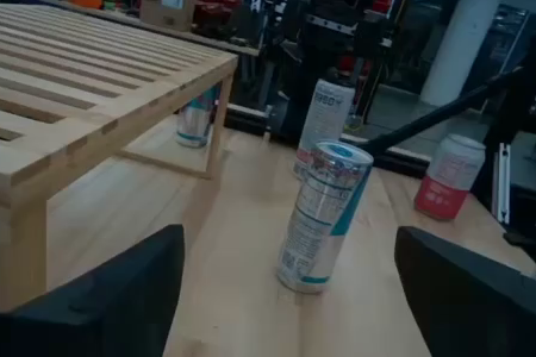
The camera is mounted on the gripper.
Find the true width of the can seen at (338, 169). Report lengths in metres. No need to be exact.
0.05 m
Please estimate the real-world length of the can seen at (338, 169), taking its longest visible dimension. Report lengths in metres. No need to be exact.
0.14 m
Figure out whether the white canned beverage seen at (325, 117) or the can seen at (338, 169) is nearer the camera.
the can
